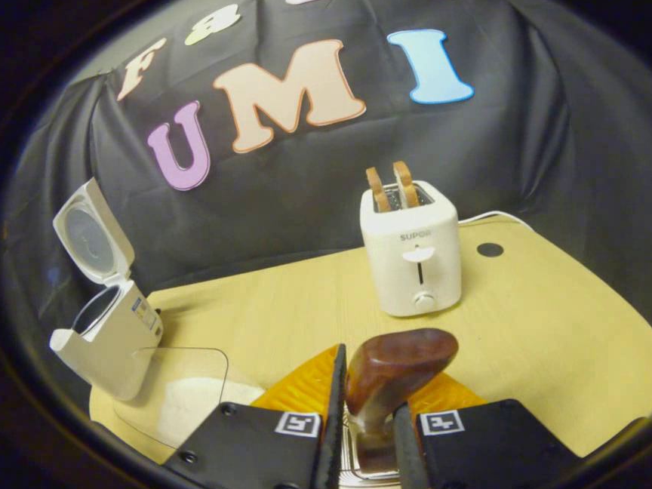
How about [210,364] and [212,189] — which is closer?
[210,364]

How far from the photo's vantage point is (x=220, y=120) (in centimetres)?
56.9

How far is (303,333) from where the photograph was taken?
1.223 feet

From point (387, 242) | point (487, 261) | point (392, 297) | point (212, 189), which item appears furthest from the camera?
point (212, 189)

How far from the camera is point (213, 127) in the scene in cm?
58.2

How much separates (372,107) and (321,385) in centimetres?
64.9

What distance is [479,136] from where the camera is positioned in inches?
18.88

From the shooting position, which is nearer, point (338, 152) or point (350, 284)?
point (350, 284)

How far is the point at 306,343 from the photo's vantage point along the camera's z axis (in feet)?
1.15

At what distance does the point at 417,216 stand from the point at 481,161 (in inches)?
16.80

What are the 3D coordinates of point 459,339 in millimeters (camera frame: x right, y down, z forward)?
(171, 145, 264)

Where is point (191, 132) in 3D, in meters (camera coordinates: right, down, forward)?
(-0.435, -0.387, 0.593)

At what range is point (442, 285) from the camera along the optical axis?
11.75 inches

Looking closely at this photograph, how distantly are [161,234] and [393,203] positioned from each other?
0.80 metres

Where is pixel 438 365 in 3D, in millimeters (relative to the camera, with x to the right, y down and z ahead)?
(35, 45, 64)

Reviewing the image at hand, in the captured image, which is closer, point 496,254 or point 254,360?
point 254,360

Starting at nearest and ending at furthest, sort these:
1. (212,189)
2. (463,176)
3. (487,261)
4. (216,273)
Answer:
(487,261) < (463,176) < (212,189) < (216,273)

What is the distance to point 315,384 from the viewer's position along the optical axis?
9.5 centimetres

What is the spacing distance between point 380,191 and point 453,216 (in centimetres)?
11.5

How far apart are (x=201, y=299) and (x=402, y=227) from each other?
561 mm

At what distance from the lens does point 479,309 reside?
0.29 metres

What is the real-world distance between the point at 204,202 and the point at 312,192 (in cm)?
35.2

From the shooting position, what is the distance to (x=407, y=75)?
46.3 cm
